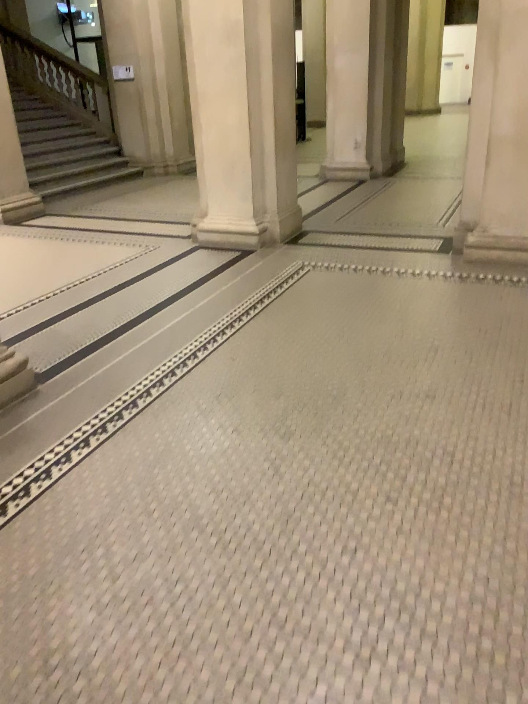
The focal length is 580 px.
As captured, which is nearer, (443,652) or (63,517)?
(443,652)

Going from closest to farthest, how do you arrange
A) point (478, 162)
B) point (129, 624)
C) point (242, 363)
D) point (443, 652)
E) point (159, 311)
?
point (443, 652) → point (129, 624) → point (242, 363) → point (159, 311) → point (478, 162)

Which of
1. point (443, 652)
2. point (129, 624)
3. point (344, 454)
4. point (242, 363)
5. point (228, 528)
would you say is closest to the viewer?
point (443, 652)

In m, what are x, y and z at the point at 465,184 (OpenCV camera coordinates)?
(1.71, -1.35, 4.93)

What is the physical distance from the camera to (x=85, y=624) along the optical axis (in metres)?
1.80

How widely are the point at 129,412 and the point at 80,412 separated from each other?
0.26 metres

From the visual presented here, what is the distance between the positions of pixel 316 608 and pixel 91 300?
3.34 m

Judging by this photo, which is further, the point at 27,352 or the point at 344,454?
the point at 27,352

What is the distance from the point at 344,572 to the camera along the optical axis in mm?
1946

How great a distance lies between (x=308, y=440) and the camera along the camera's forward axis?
106 inches

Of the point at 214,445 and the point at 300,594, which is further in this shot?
the point at 214,445

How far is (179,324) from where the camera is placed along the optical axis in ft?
13.2

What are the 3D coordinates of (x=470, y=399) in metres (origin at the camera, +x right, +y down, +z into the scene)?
(1.05, 0.27, 2.94)

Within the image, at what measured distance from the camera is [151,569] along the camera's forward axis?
2.00 metres

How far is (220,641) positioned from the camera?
173 centimetres

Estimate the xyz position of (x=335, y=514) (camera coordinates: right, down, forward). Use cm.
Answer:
(28, 64, 220)

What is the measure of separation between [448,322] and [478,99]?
1.99 m

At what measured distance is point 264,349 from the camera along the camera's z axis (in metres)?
3.61

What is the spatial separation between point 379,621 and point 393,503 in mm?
554

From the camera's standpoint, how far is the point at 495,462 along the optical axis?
96.7 inches

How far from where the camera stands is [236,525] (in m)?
2.18

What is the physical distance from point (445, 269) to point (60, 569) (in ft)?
12.5

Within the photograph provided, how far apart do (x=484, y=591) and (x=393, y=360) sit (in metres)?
1.66
